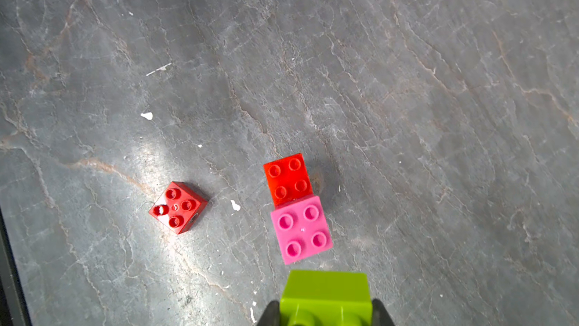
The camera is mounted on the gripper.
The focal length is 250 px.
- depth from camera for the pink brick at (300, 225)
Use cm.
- 15.3 cm.
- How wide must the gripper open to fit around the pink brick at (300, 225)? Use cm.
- 3.1 cm.
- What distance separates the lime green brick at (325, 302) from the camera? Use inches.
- 3.3 in.
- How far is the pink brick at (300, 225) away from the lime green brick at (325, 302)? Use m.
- 0.072 m.
